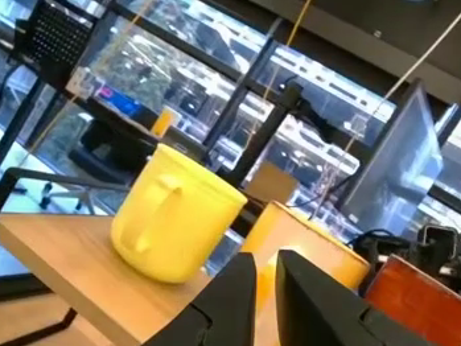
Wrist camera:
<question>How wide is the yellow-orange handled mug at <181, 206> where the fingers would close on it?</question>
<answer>Around 7.9 cm</answer>
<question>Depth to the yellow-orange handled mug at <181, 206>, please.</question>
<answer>Around 30.7 cm</answer>
